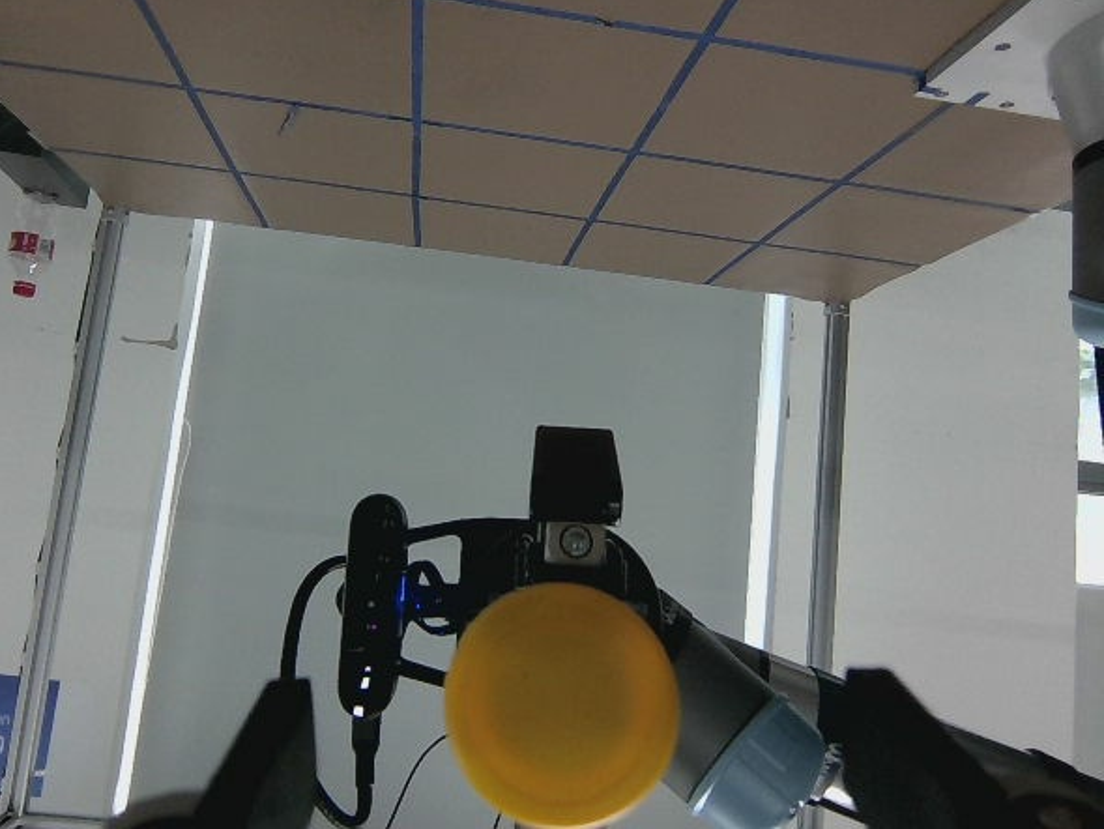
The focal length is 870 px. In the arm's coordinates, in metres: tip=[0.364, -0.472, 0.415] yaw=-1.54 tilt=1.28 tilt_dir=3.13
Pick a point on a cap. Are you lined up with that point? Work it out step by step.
Cap: at (562, 698)
Going straight down, the gripper lands: above the picture
Gap right in the picture ≈ 0.000 m
Gap up in the picture ≈ -0.033 m
Picture right, in the arm's axes = (cos(yaw), sin(yaw)) = (cos(-1.54), sin(-1.54)) = (0.031, -1.000)
Picture up, in the arm's axes = (-sin(yaw), cos(yaw)) = (1.000, 0.031)
Move = gap right × picture right + gap up × picture up = 0.000 × (0.031, -1.000) + (-0.033) × (1.000, 0.031) = (-0.033, -0.001) m
Target = tip + move = (0.364, -0.472) + (-0.033, -0.001) = (0.331, -0.473) m
Length of the move = √((-0.033)² + (-0.001)²) = 0.033 m
Lined up (within 0.02 m)? 0.033 ≥ 0.02, so no
